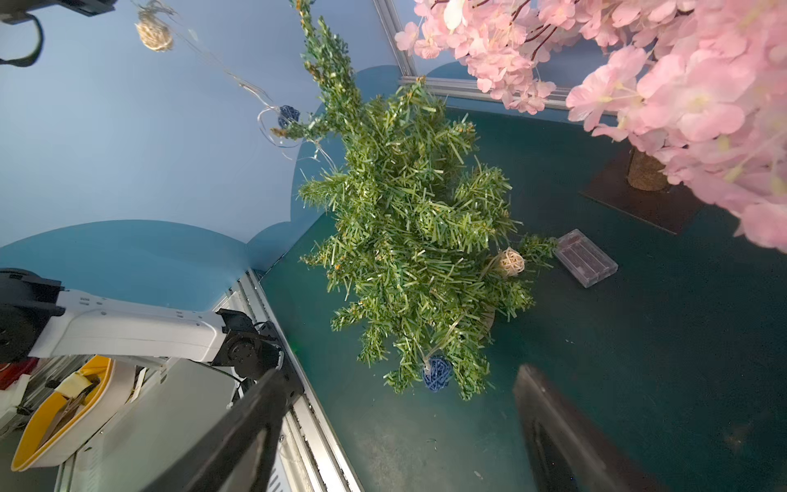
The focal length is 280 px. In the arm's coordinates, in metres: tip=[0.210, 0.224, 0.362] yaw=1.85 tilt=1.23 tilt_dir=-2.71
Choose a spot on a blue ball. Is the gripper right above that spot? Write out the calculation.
Blue ball: at (437, 372)
Going straight down, the gripper lands at: (510, 472)
Gap right in the image ≈ -0.040 m
Gap up in the image ≈ 0.069 m
Image right, in the arm's axes = (cos(yaw), sin(yaw)) = (cos(1.85), sin(1.85)) = (-0.276, 0.961)
Image up, in the arm's axes = (-sin(yaw), cos(yaw)) = (-0.961, -0.276)
Move = gap right * image right + gap up * image up = -0.040 * (-0.276, 0.961) + 0.069 * (-0.961, -0.276) = (-0.055, -0.057) m
Goal = tip + move = (0.210, 0.224) + (-0.055, -0.057) = (0.155, 0.167) m
Distance to move = sqrt((-0.055)^2 + (-0.057)^2) = 0.079 m
Lined up (within 0.02 m)? 0.079 >= 0.02, so no
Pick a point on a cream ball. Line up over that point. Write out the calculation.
Cream ball: at (510, 261)
Going straight down, the gripper lands at: (510, 472)
Gap right in the image ≈ 0.061 m
Gap up in the image ≈ 0.155 m
Image right, in the arm's axes = (cos(yaw), sin(yaw)) = (cos(1.85), sin(1.85)) = (-0.276, 0.961)
Image up, in the arm's axes = (-sin(yaw), cos(yaw)) = (-0.961, -0.276)
Move = gap right * image right + gap up * image up = 0.061 * (-0.276, 0.961) + 0.155 * (-0.961, -0.276) = (-0.166, 0.016) m
Goal = tip + move = (0.210, 0.224) + (-0.166, 0.016) = (0.044, 0.240) m
Distance to move = sqrt((-0.166)^2 + 0.016^2) = 0.167 m
Already lined up (within 0.02 m)? 0.167 >= 0.02, so no
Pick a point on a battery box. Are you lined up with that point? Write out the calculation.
Battery box: at (585, 257)
Going straight down, the gripper lands at: (510, 472)
Gap right in the image ≈ 0.176 m
Gap up in the image ≈ 0.238 m
Image right, in the arm's axes = (cos(yaw), sin(yaw)) = (cos(1.85), sin(1.85)) = (-0.276, 0.961)
Image up, in the arm's axes = (-sin(yaw), cos(yaw)) = (-0.961, -0.276)
Move = gap right * image right + gap up * image up = 0.176 * (-0.276, 0.961) + 0.238 * (-0.961, -0.276) = (-0.277, 0.103) m
Goal = tip + move = (0.210, 0.224) + (-0.277, 0.103) = (-0.067, 0.327) m
Distance to move = sqrt((-0.277)^2 + 0.103^2) = 0.296 m
Lined up (within 0.02 m)? 0.296 >= 0.02, so no
